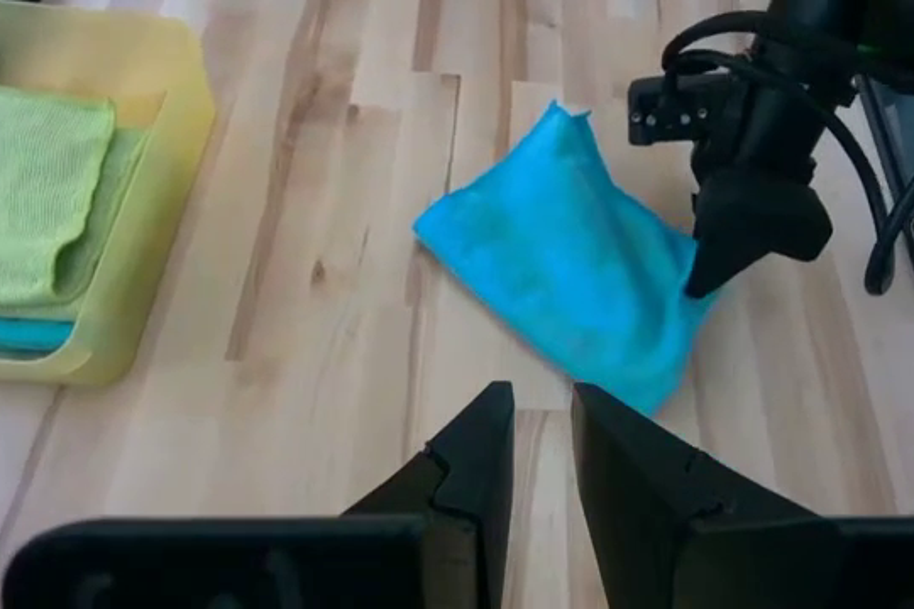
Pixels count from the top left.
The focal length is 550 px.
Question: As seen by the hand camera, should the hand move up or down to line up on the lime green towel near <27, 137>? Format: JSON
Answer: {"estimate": "up"}

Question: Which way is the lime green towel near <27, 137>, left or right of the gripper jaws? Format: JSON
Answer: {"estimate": "left"}

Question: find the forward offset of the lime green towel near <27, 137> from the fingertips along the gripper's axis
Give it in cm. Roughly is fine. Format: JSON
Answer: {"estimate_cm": 25}

